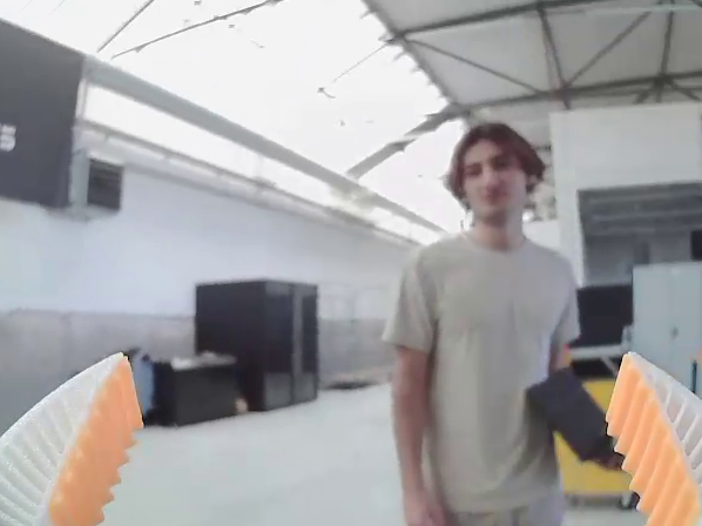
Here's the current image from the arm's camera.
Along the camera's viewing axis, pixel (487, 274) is 128.5 cm out.
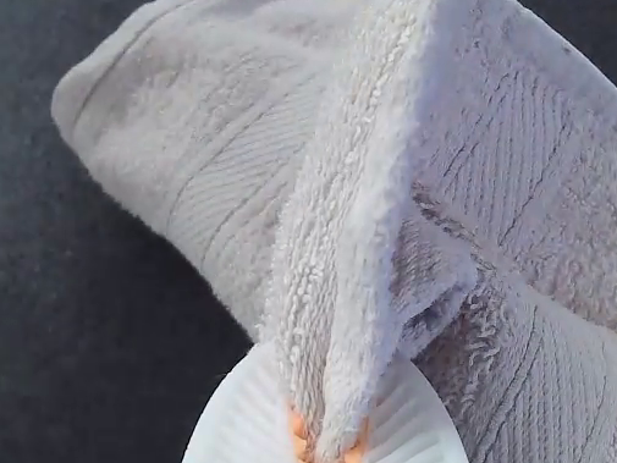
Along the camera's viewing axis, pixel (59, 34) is 31.5 cm out.
